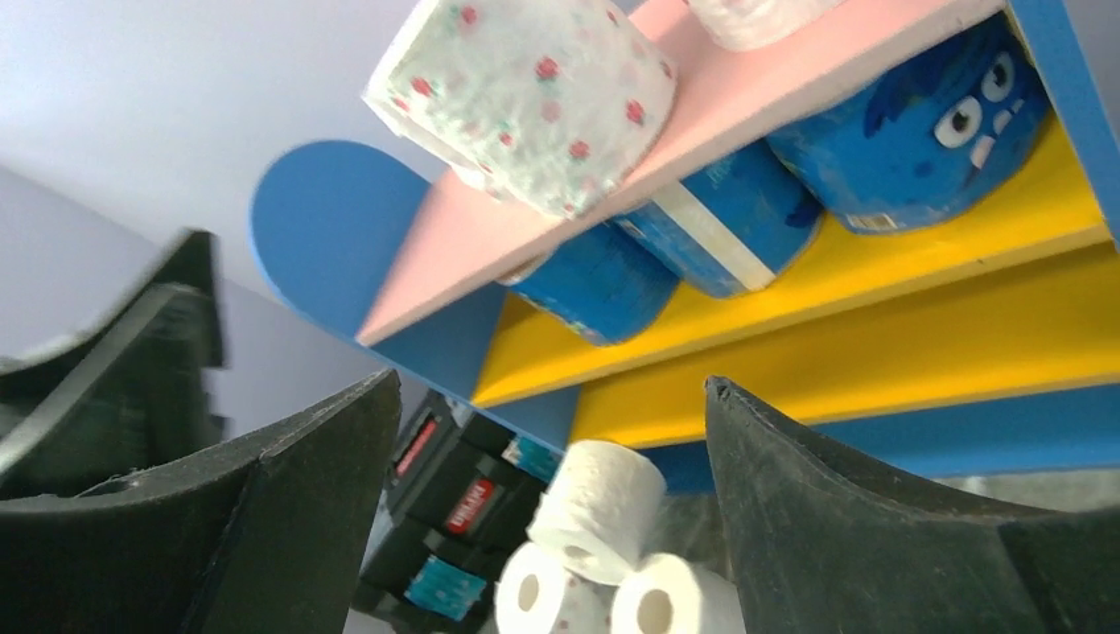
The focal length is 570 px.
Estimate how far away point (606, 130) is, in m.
0.271
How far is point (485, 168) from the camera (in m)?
0.305
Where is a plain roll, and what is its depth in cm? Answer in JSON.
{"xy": [546, 601], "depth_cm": 58.9}
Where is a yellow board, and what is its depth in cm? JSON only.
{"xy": [1036, 221], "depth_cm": 25.7}
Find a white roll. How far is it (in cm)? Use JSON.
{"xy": [600, 501], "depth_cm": 54.4}
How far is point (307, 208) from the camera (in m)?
0.517
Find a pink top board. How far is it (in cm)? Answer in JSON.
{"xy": [748, 91], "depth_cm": 24.4}
